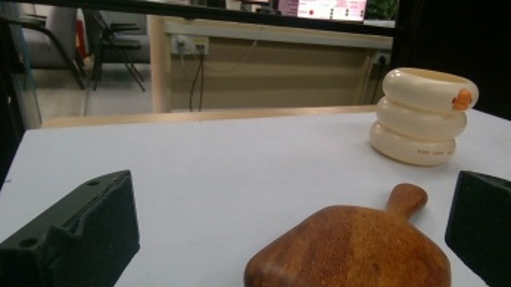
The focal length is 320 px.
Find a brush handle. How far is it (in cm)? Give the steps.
Pixel: (408, 195)
Edge pixels: (391, 195), (423, 206)
Apparent span = √((423 − 391)² + (206 − 195)²) = 34 px
Physical span ≈ 2.9 cm
Depth = focal length × physical span / apparent span = 320 × 2.9 / 34 = 27.3 cm
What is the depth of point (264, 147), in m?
0.38
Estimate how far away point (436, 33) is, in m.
1.05
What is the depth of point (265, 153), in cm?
37.0
